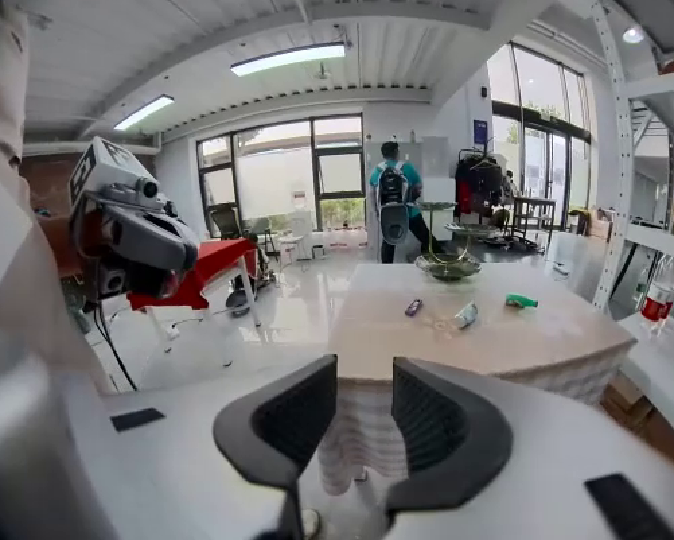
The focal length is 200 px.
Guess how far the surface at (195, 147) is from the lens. 3.6 meters
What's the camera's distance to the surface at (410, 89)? 2.6 meters
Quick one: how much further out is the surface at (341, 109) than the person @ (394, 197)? 0.8 meters
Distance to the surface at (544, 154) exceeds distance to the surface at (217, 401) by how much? 1.6 meters
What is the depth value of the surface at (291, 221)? 3.4 meters
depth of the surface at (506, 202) 2.8 meters
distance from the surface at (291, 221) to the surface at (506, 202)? 3.8 meters
